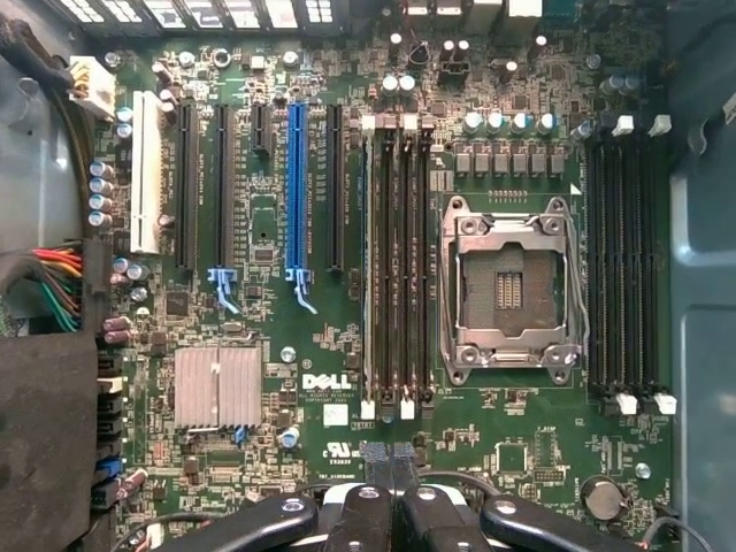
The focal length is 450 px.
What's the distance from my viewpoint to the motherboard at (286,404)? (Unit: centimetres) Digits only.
24.8
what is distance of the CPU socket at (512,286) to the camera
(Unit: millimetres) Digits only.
250
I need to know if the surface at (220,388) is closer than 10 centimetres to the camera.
No
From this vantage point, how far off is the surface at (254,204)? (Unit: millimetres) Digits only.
253
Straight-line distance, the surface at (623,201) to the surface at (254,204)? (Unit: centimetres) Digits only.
20.6
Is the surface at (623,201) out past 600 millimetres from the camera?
No
